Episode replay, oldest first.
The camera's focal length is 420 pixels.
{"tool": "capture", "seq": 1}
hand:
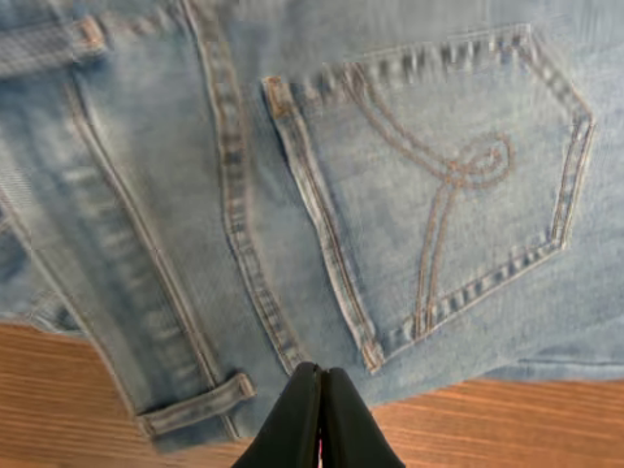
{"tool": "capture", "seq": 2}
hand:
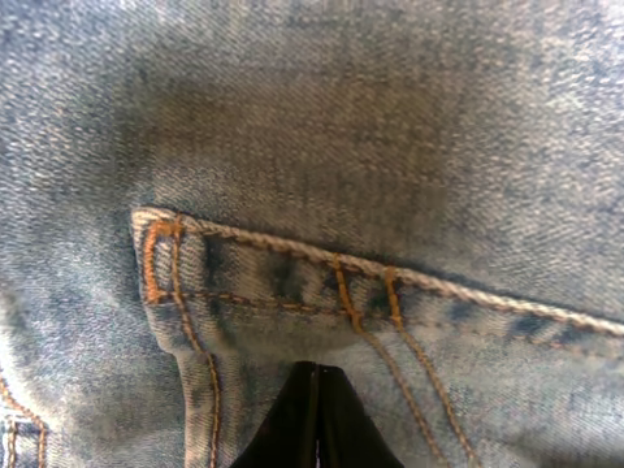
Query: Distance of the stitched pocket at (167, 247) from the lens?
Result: 3.6 in
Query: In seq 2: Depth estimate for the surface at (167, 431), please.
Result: 4.3 in
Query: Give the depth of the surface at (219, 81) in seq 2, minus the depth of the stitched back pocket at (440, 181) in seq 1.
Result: -5.2 in
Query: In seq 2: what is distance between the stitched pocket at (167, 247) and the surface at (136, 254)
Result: 0.3 in
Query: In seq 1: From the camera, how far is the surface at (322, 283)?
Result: 8.4 in
